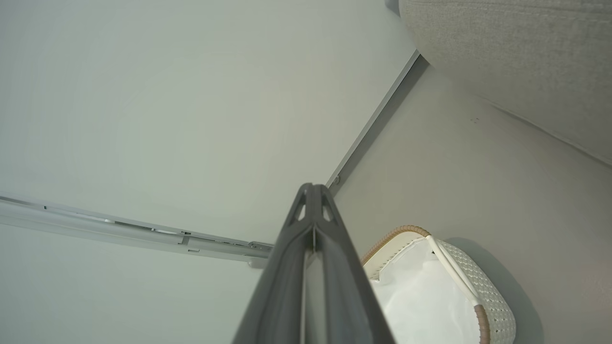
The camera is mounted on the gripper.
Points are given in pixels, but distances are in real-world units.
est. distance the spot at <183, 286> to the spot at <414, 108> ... 88.3 cm
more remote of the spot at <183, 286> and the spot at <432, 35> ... the spot at <183, 286>
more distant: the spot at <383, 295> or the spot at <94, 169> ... the spot at <94, 169>
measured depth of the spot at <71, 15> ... 48.0 cm
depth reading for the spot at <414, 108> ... 69.8 cm
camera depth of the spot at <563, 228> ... 34.0 cm
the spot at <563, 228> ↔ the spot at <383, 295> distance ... 33.8 cm
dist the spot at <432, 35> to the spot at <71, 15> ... 71.9 cm
